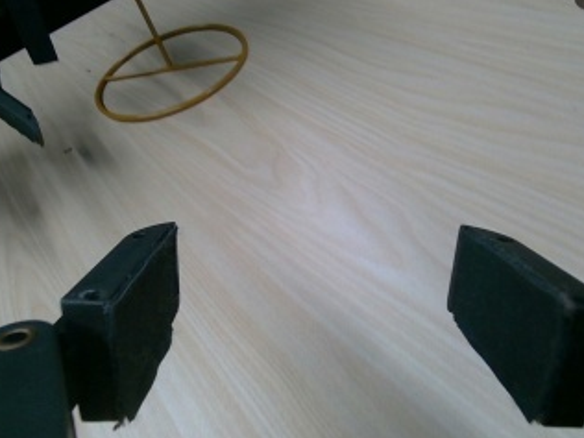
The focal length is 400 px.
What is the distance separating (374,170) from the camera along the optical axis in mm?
249

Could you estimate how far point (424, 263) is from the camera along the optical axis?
205mm

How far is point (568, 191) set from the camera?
0.695 feet

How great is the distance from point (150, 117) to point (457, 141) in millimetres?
245

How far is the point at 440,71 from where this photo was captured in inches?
11.50

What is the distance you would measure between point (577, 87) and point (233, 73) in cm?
25.3

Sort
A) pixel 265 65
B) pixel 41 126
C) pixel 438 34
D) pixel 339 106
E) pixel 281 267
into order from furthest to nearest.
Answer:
pixel 41 126
pixel 265 65
pixel 438 34
pixel 339 106
pixel 281 267

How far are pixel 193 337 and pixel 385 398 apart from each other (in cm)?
10.0

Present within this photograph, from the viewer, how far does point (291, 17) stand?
0.398 m

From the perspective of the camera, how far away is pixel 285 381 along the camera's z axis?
184 millimetres

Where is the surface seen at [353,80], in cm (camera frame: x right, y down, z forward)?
(4.7, -10.6, 31.0)

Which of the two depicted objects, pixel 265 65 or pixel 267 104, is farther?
pixel 265 65

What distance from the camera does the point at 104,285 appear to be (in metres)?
0.068

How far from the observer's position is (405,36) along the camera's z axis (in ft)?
1.082

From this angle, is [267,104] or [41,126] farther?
[41,126]

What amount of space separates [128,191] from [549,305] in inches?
11.01

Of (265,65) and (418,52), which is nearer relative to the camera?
(418,52)

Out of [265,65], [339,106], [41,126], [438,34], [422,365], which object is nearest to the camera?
[422,365]

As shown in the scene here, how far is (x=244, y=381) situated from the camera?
18.8cm

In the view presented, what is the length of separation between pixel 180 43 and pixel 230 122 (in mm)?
172

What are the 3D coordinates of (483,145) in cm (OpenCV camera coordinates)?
(11.3, -4.4, 24.2)

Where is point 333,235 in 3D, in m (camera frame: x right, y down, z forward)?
(0.023, 0.009, 0.227)
